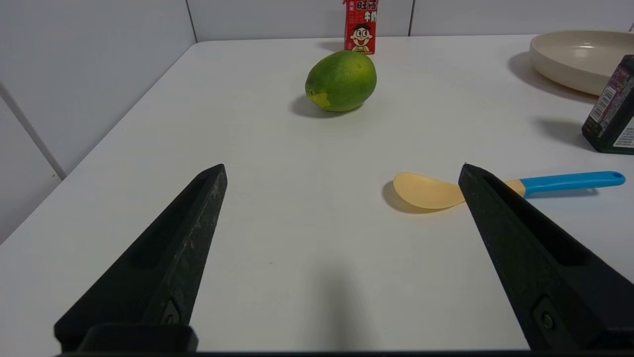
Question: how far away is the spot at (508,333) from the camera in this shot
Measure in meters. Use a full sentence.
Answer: The spot at (508,333) has a depth from the camera of 0.178m.

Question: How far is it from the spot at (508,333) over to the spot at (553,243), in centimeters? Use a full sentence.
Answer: From the spot at (508,333) to the spot at (553,243) it is 12.9cm.

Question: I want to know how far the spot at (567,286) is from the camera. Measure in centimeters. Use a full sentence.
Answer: The estimated depth of the spot at (567,286) from the camera is 6.8cm.

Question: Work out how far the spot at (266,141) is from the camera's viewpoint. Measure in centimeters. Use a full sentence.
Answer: Looking through the camera, the spot at (266,141) is about 33.3cm away.

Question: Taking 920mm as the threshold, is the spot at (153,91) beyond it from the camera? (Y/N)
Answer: N

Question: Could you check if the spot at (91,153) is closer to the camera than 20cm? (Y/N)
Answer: N

